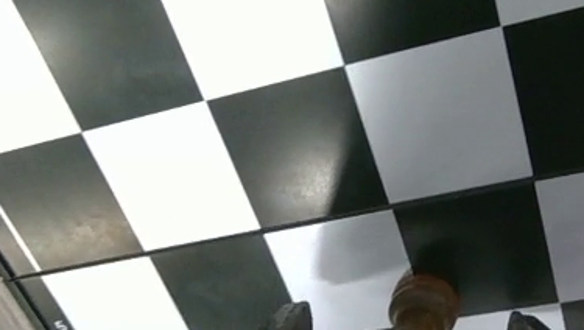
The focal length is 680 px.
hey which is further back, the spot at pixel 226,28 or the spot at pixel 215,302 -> the spot at pixel 215,302
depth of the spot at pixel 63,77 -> 6.2 inches
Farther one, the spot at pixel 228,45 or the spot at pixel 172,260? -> the spot at pixel 172,260
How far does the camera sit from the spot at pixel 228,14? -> 5.5 inches
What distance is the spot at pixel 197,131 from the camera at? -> 6.1 inches
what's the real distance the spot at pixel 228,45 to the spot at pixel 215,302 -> 2.6 inches
